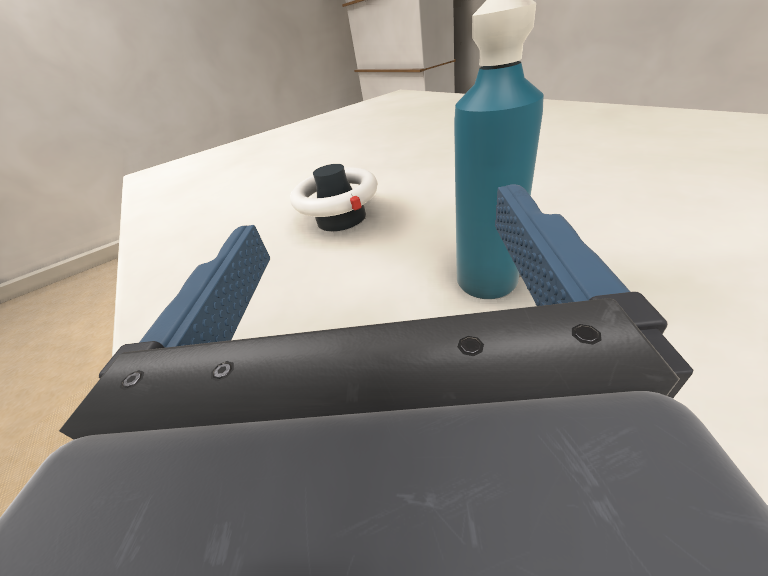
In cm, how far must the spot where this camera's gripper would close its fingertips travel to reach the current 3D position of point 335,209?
27.4

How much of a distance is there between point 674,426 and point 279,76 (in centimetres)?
297.6

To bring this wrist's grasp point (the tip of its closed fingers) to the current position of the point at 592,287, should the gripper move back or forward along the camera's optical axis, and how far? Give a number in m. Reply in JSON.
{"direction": "back", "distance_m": 0.067}

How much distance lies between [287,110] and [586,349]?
9.762ft

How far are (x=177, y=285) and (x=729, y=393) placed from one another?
54.3 cm

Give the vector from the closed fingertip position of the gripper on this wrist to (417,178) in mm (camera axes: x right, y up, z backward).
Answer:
(63, 162, -405)

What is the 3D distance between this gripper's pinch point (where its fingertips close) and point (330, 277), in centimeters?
23.4

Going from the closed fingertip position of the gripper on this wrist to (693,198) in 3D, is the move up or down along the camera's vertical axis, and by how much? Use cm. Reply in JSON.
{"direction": "up", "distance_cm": 7.7}

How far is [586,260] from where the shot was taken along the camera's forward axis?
9.1 cm

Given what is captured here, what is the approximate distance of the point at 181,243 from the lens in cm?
50.9

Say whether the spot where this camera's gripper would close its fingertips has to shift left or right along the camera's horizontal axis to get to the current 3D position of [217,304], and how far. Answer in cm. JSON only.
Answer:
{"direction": "left", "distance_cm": 5.5}

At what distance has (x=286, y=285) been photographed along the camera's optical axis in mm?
377

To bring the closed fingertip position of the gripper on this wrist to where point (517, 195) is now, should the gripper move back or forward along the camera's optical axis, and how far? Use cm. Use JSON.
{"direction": "back", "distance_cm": 2.3}

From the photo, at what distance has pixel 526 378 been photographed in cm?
5.3

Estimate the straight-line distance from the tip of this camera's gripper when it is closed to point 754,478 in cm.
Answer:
24.6

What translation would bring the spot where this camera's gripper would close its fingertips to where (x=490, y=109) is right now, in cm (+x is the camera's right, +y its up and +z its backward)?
(7.2, 8.4, -5.3)

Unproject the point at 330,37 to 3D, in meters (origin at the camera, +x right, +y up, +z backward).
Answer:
(-0.415, 1.943, -2.464)

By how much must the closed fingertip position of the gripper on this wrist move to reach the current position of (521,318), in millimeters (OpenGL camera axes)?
(32, -36, 87)

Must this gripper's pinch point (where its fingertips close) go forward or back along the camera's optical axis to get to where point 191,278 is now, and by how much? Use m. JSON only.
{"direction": "back", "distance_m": 0.030}

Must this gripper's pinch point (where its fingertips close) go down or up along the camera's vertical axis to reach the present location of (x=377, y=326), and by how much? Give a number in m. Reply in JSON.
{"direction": "down", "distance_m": 0.038}
